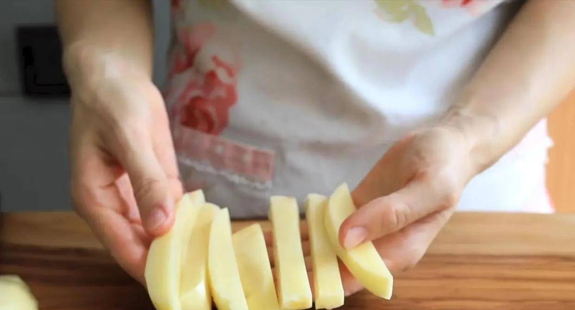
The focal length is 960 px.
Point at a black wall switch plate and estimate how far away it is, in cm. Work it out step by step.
Location: (40, 61)
Edges: (32, 25), (49, 97)
Size in the image = sqrt((49 - 32)**2 + (97 - 25)**2) = 74 px
Real size ~ 8.5 cm
Distance from the camera = focal length * real size / size in the image = 960 * 8.5 / 74 = 110.3 cm
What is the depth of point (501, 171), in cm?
94.8
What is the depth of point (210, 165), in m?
0.930
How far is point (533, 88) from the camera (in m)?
0.856
